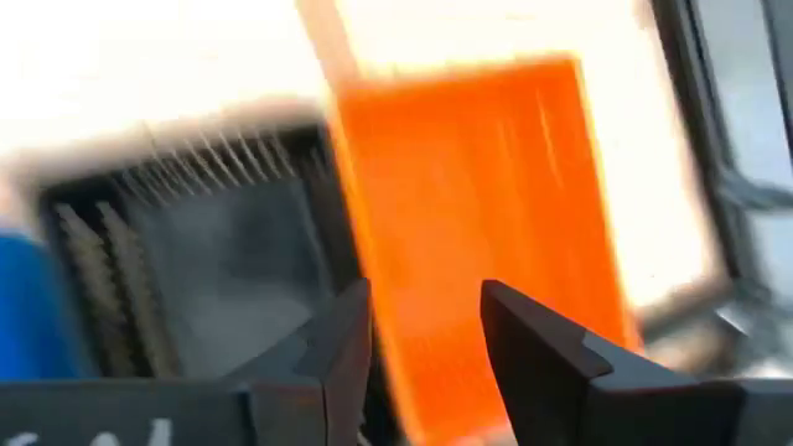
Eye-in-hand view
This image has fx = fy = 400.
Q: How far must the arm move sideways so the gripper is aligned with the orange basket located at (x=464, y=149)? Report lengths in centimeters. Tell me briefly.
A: Just about 3.0 centimeters right.
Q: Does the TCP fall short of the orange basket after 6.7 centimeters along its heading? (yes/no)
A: Yes
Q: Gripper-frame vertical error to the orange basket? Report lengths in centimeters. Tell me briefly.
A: A correction of 1.4 centimeters up.
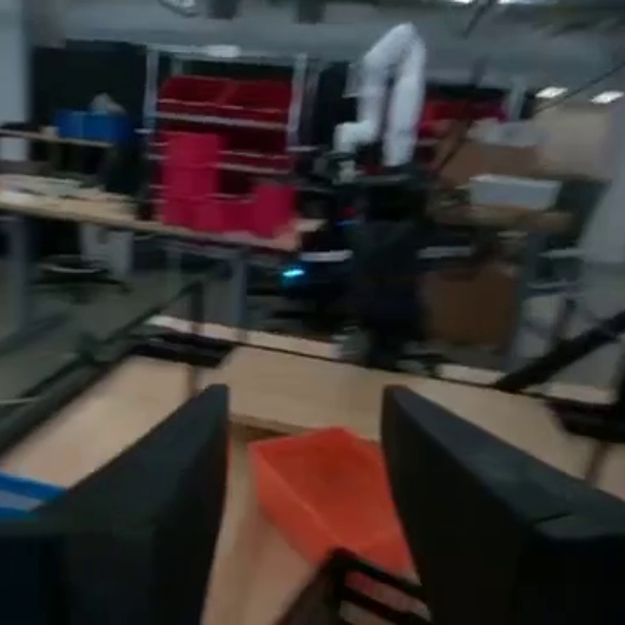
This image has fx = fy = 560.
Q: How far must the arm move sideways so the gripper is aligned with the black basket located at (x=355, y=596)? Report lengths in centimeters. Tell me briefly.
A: Just about 5.6 centimeters right.
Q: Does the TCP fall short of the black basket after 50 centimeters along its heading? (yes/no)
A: No
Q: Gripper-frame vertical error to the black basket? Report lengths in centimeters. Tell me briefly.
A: A correction of 27.9 centimeters down.
